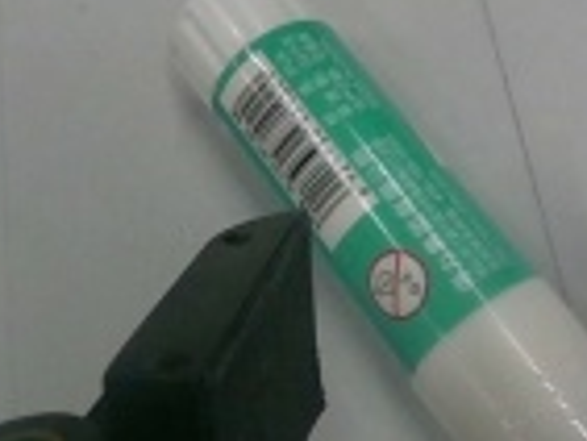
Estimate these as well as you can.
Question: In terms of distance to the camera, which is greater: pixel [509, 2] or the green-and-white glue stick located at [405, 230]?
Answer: pixel [509, 2]

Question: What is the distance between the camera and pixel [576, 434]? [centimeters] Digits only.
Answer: 11.6

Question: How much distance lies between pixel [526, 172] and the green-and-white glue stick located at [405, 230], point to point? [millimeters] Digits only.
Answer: 40

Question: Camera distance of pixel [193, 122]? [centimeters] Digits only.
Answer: 17.3

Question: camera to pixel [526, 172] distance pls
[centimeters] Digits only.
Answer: 15.9

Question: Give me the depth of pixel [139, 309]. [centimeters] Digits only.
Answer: 16.1

